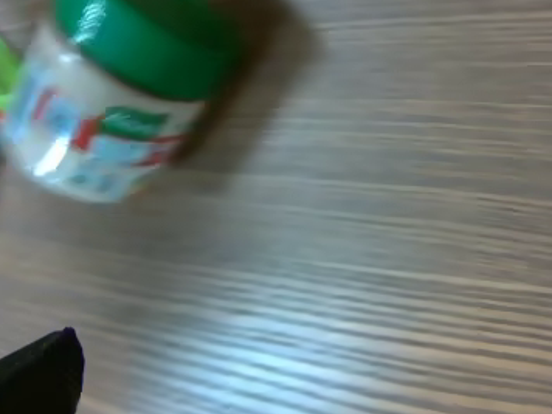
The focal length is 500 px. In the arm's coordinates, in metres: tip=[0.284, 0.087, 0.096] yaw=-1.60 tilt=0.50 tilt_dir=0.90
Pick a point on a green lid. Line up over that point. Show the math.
Green lid: pixel (144, 27)
Where the gripper would land: (438, 229)
Gap right in the image ≈ -0.087 m
Gap up in the image ≈ 0.073 m
Image right, in the arm's axes = (cos(yaw), sin(yaw)) = (cos(-1.60), sin(-1.60)) = (-0.029, -1.000)
Image up, in the arm's axes = (-sin(yaw), cos(yaw)) = (1.000, -0.029)
Move = gap right × image right + gap up × image up = -0.087 × (-0.029, -1.000) + 0.073 × (1.000, -0.029) = (0.076, 0.085) m
New position = tip + move = (0.284, 0.087) + (0.076, 0.085) = (0.360, 0.172) m
Length of the move = √(0.076² + 0.085²) = 0.114 m
Lined up before the move (within 0.02 m)? 0.114 ≥ 0.02, so no
